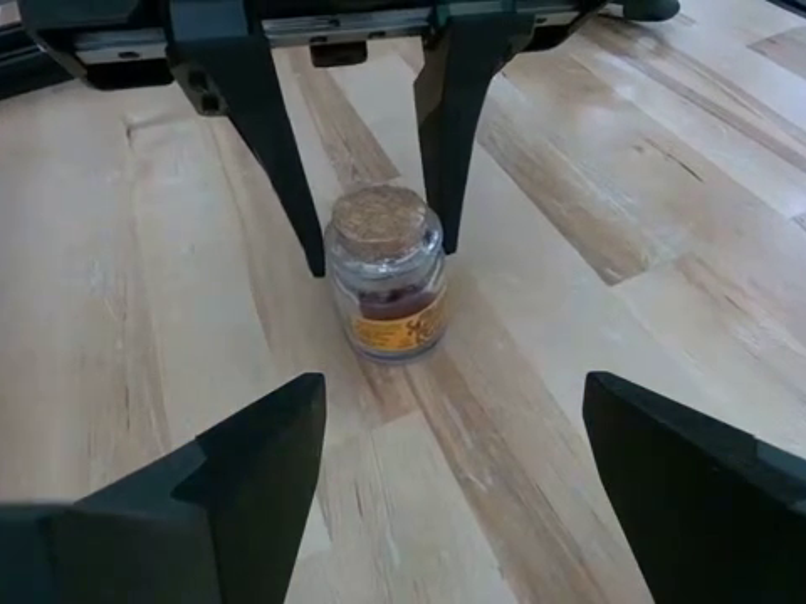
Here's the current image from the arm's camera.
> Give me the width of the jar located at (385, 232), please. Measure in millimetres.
38 millimetres
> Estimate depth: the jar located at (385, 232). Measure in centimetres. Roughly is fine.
17 centimetres
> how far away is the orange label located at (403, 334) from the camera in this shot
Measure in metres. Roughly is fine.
0.19 metres
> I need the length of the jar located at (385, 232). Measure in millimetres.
64 millimetres
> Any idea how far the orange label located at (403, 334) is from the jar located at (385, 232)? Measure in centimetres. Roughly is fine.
4 centimetres
